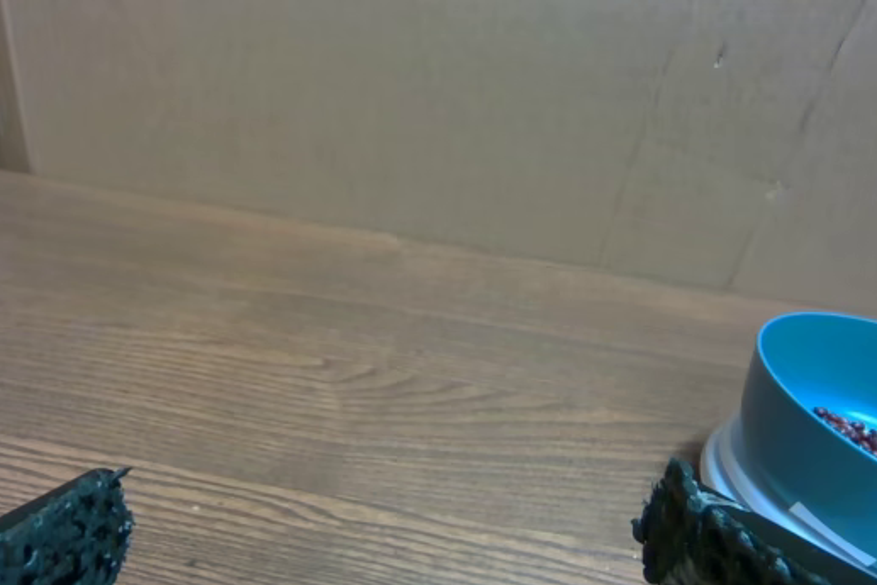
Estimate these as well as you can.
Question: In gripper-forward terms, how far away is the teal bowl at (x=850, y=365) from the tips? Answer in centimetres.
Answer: 22.0 centimeters

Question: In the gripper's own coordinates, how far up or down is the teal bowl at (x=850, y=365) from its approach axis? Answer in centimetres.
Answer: down 11.1 centimeters

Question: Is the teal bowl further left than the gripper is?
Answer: no

